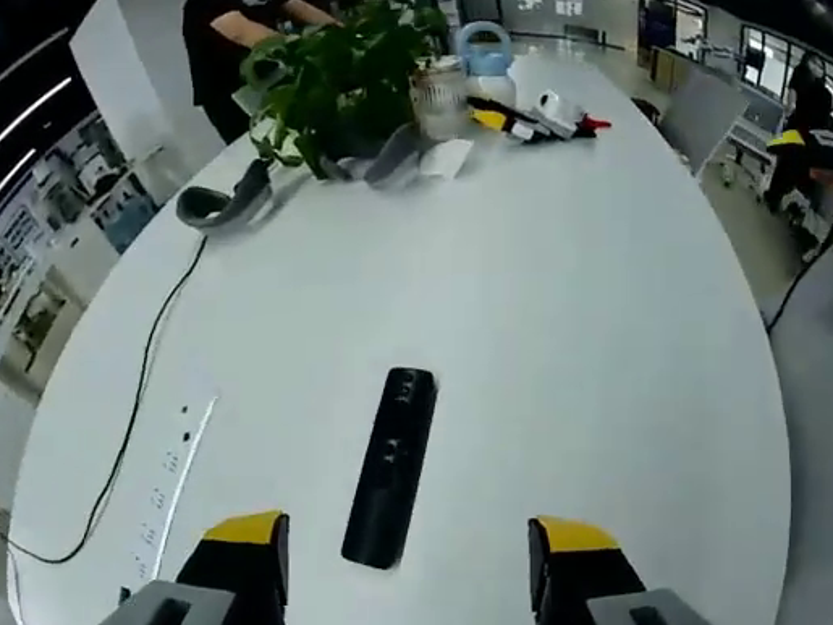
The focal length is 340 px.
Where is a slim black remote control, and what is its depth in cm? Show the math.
Position in the image: (392, 465)
Edge pixels: (364, 460), (419, 474)
Apparent size = sqrt((419 - 364)**2 + (474 - 460)**2) = 57 px
True size ~ 4.0 cm
Distance = focal length * true size / apparent size = 340 * 4.0 / 57 = 23.9 cm
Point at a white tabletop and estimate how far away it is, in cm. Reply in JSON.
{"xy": [573, 337], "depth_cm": 26.7}
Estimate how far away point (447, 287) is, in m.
0.32
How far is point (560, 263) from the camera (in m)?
0.32
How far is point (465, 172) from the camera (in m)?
0.44
